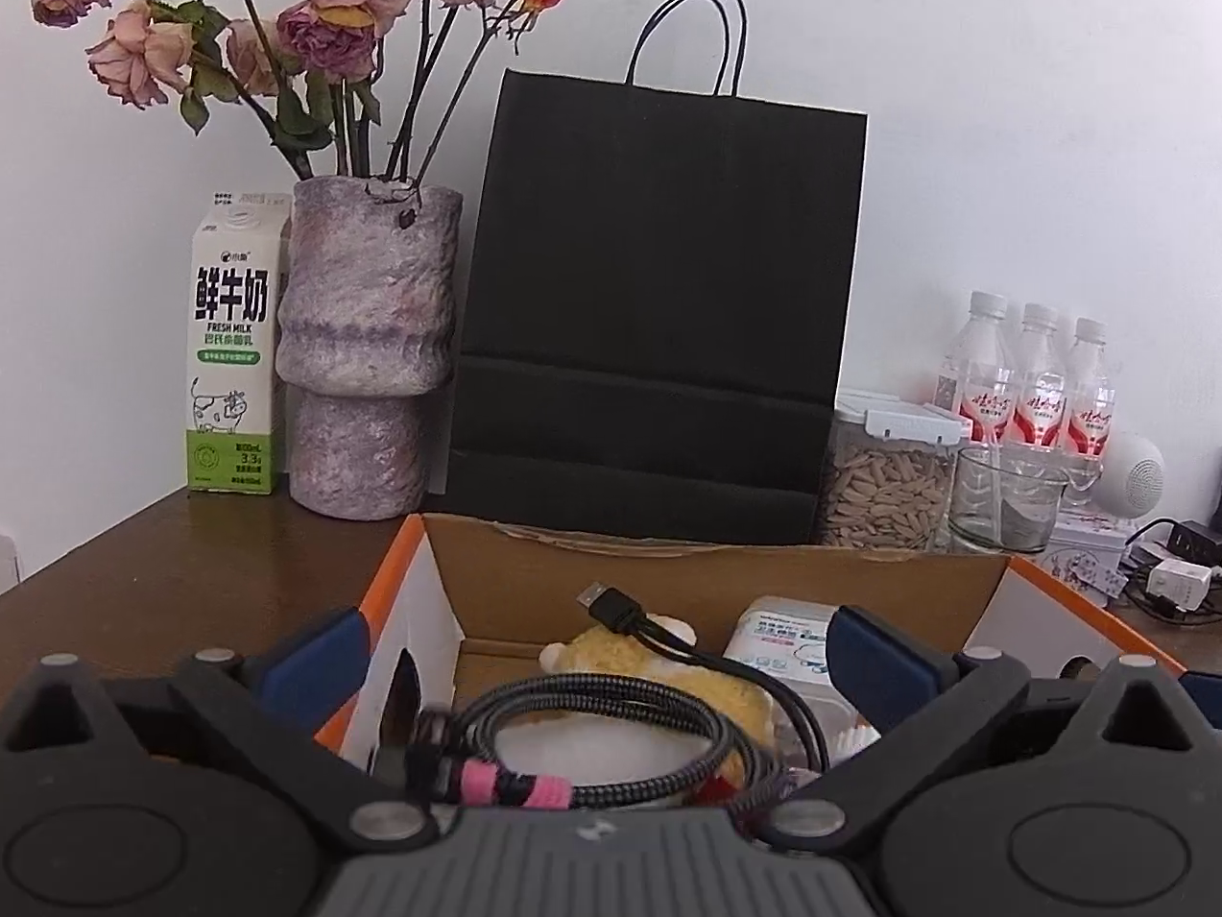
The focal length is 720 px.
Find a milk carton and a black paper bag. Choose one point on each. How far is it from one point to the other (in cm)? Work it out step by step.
Milk carton: at (245, 235), depth ≈ 47.4 cm
Black paper bag: at (665, 253), depth ≈ 45.9 cm
Difference across the image ≈ 30.9 cm
Depth difference = 47.4 − 45.9 = 1.5 cm
Straight-line distance = √(difference across the image² + depth difference²) = √(30.9² + 1.5²) = 30.9 cm
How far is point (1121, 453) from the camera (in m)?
0.538
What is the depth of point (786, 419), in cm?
47.1
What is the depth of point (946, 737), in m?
0.071
